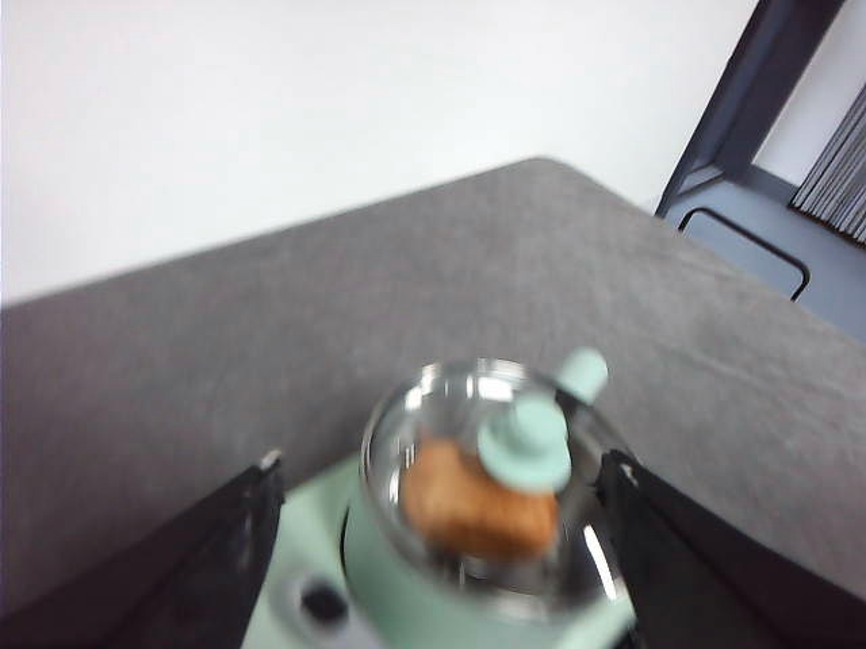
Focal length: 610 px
**Is the potato at pixel column 475, row 492 beyond where the jaws end up after a 400 mm advance along their pointing direction?**
No

**For alignment with the potato at pixel column 475, row 492, would you move the gripper left or right?**
right

